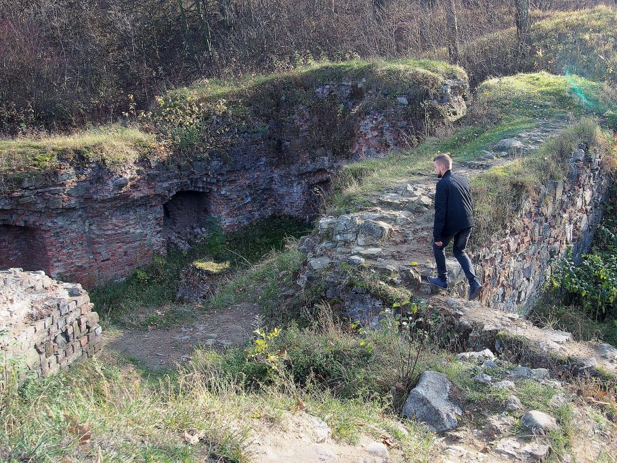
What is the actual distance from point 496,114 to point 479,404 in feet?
24.8

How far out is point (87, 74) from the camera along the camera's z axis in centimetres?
1485

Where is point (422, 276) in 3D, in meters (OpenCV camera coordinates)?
(1.18, 0.47, 5.63)

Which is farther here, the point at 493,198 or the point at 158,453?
the point at 493,198

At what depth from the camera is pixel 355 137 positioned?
38.6 ft

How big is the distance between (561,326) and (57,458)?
19.7 ft

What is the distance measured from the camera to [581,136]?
8.65m

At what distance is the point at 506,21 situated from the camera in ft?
54.2

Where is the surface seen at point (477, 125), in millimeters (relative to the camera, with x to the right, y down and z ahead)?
(3076, -1939, 9874)

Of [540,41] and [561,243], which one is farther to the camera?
[540,41]

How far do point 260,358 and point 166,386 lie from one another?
1.10m

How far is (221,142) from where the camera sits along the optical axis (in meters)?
11.4

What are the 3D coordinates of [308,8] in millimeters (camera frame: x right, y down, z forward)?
(2, -6553, 15977)

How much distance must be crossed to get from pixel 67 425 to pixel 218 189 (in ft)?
28.8

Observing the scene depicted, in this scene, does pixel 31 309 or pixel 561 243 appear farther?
pixel 561 243

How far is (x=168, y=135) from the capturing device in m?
10.9

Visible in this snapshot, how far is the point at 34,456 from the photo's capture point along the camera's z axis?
107 inches

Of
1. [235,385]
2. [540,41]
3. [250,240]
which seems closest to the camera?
[235,385]

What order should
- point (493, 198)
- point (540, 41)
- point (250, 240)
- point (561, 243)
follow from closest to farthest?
point (493, 198) → point (561, 243) → point (250, 240) → point (540, 41)

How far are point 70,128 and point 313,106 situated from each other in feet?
19.3

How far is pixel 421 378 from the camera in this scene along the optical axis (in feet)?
13.0

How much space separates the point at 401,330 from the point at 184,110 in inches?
324

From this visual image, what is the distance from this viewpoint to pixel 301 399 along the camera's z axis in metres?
3.89
